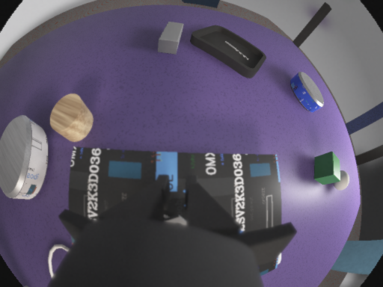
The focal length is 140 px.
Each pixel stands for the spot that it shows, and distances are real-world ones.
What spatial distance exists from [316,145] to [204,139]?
0.220 m

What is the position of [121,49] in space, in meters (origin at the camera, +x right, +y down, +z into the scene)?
(-0.100, -0.134, 0.147)

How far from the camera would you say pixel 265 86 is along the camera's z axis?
0.597 ft

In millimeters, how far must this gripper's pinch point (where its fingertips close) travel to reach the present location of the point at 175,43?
165

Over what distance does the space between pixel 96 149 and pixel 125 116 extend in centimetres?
4.9

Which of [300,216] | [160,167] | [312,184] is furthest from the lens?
[312,184]

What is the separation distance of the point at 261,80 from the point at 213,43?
104 millimetres

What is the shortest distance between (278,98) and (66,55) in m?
0.358

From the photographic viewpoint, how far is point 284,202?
0.126 meters

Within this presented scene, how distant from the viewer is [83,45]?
0.138 meters

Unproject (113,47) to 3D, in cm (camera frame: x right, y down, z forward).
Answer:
(-11.5, -14.1, 14.5)

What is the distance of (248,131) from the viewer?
144 millimetres

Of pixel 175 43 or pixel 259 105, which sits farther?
pixel 259 105

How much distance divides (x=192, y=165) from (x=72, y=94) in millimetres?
123

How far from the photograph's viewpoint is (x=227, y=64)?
0.571 feet

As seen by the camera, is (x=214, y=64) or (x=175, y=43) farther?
(x=214, y=64)

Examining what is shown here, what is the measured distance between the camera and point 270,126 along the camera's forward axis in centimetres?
15.5

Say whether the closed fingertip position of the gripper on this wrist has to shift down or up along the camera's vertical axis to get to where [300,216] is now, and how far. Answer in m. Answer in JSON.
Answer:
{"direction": "down", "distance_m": 0.074}

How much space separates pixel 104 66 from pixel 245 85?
190mm

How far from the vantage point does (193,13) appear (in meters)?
0.239

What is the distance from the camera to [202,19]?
228 millimetres

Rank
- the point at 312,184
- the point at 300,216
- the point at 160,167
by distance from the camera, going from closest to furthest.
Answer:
the point at 160,167 → the point at 300,216 → the point at 312,184

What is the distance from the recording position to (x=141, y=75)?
0.138 meters

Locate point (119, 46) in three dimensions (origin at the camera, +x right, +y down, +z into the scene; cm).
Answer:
(-10.6, -14.3, 14.8)

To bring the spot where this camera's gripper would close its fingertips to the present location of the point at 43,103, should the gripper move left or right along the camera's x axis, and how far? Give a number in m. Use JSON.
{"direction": "left", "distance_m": 0.185}

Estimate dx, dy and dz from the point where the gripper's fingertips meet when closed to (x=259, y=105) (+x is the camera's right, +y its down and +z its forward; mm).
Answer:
(99, -75, 83)
